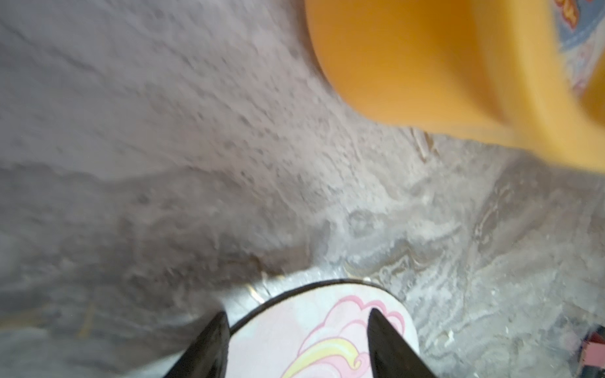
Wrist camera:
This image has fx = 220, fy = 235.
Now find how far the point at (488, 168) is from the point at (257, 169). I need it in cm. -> 16.5 cm
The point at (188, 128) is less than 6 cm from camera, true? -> no
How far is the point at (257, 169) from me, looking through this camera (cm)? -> 8.8 cm
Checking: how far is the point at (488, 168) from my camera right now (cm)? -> 15.9 cm
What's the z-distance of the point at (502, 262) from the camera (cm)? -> 19.4 cm
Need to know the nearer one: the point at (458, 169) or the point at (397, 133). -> the point at (397, 133)
